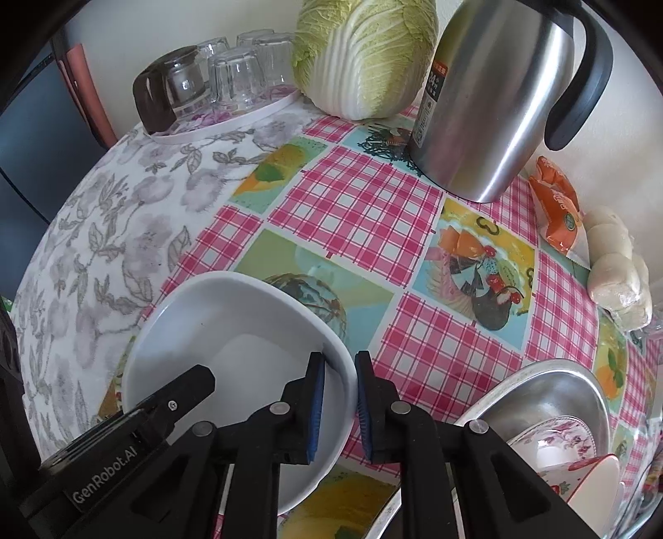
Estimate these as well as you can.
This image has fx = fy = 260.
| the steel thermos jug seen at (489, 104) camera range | 5 inches. |
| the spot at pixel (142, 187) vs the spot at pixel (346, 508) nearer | The spot at pixel (346, 508). |
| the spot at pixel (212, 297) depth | 5 inches. |
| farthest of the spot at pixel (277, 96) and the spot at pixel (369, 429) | The spot at pixel (277, 96). |
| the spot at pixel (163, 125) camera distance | 9 inches. |
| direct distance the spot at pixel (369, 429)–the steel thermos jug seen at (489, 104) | 9 inches. |
